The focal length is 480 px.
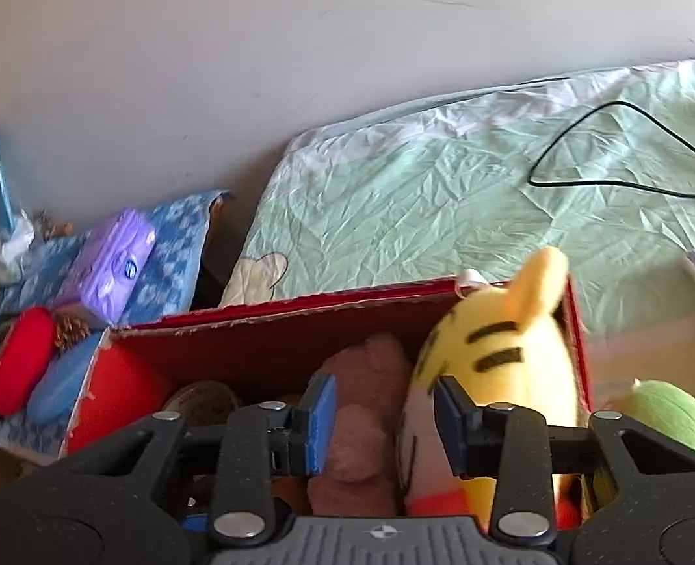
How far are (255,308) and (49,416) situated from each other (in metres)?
0.39

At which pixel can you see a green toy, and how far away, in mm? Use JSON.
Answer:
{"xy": [679, 416], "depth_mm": 185}

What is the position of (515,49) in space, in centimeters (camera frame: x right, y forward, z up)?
(19.4, 50.0, 27.5)

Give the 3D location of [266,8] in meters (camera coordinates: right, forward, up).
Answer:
(-0.104, 0.513, 0.327)

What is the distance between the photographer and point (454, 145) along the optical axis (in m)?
0.50

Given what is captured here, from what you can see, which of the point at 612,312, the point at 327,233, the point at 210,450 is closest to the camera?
the point at 210,450

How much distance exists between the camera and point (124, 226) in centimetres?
57.6

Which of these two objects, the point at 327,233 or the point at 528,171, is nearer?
the point at 528,171

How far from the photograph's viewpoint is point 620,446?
0.229 ft

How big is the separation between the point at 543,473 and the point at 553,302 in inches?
3.83

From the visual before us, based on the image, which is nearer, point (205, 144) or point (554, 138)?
point (554, 138)

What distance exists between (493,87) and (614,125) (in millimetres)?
172

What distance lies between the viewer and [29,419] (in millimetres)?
502

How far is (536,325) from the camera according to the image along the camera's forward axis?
15.7 centimetres

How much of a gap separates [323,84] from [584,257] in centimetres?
39.6

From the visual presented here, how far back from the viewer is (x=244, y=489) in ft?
0.22

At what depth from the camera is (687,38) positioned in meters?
0.42

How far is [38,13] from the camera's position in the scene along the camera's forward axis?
0.53 meters
